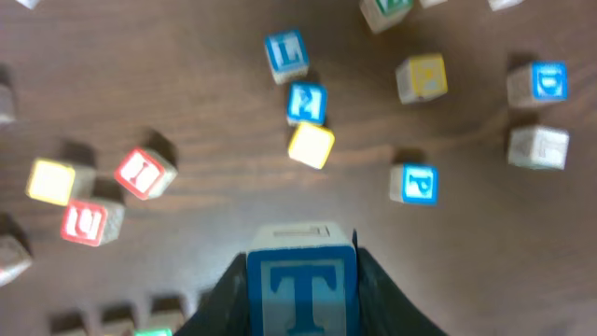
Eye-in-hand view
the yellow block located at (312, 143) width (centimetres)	3
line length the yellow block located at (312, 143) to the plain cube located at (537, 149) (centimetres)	20
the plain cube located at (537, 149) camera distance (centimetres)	26
